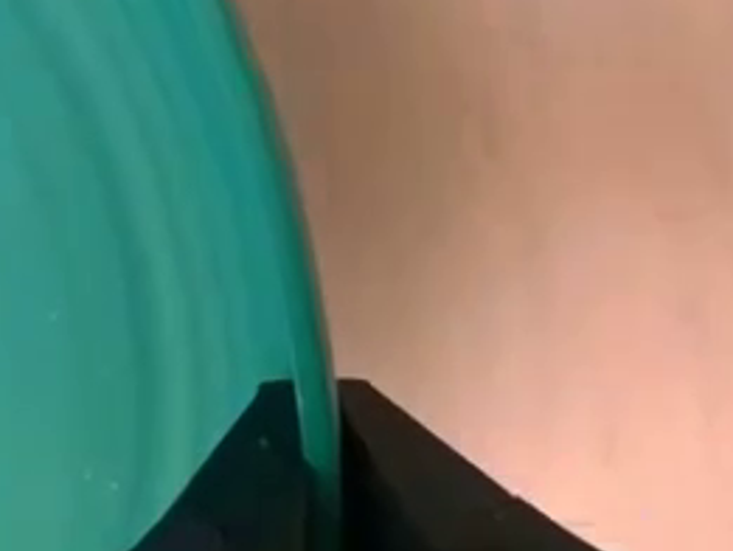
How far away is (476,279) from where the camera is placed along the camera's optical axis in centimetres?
16.8

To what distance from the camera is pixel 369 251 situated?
17.1cm

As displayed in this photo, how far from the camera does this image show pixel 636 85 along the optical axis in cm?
15.2

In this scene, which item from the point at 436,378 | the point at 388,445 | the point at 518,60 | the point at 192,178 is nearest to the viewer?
the point at 388,445

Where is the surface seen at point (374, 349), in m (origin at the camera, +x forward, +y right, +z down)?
(0.177, 0.001, 0.014)

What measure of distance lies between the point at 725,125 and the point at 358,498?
0.318 feet

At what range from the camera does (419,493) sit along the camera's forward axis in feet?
0.25

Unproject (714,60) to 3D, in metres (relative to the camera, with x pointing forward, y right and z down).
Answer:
(0.148, 0.053, -0.033)

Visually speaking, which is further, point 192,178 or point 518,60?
point 518,60

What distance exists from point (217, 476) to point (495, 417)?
107mm

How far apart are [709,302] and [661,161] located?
0.083 ft

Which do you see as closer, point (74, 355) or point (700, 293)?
point (74, 355)

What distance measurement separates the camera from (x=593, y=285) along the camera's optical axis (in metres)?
0.16

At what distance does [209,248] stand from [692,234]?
8.2cm

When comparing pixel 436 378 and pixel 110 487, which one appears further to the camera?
pixel 436 378

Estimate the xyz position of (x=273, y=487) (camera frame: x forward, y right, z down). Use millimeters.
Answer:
(75, -8, 17)

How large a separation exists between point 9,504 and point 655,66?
0.412ft

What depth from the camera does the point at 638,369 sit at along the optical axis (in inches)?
6.58

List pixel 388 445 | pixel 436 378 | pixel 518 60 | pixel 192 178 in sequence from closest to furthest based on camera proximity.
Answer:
pixel 388 445 < pixel 192 178 < pixel 518 60 < pixel 436 378

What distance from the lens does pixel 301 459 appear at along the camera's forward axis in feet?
0.27

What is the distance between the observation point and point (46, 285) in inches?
5.34

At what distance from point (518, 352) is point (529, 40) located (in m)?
0.06

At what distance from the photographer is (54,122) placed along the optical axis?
12.9 cm
